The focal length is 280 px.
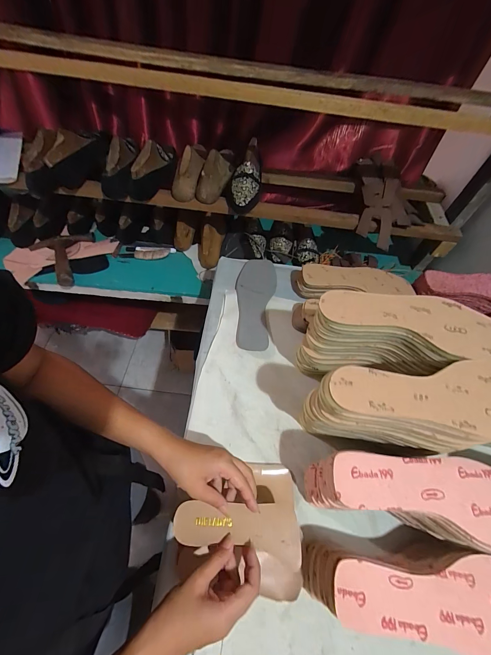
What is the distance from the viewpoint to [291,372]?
0.527 metres

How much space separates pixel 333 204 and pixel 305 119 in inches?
10.15

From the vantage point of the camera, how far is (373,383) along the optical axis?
304 mm

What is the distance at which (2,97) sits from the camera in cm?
71.1

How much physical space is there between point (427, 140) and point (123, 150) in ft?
2.497

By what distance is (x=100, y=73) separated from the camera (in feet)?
1.497

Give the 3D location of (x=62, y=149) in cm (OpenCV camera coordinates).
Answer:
(-40.8, -39.8, 63.0)

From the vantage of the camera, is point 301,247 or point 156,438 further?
point 301,247

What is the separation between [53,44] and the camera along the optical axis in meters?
0.552

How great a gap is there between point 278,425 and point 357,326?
0.222 meters

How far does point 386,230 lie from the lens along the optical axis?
2.338 feet

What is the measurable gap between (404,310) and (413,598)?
32.1 cm

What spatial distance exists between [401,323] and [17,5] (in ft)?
3.315

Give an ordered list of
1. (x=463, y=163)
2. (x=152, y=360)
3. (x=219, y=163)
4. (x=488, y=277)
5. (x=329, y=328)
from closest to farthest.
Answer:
(x=329, y=328)
(x=488, y=277)
(x=219, y=163)
(x=463, y=163)
(x=152, y=360)

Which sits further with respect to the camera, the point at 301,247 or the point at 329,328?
the point at 301,247

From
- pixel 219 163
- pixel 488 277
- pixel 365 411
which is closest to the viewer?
pixel 365 411

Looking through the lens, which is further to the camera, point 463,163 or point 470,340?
point 463,163

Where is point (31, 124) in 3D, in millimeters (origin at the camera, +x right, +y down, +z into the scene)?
(-567, -537, 746)

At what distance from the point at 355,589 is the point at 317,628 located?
10.6 centimetres

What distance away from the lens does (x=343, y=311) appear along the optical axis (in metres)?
0.360

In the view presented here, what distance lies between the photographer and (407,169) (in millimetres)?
828

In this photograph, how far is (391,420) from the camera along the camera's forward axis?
0.308 meters

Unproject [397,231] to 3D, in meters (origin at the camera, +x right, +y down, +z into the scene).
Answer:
(0.384, -0.244, 0.712)
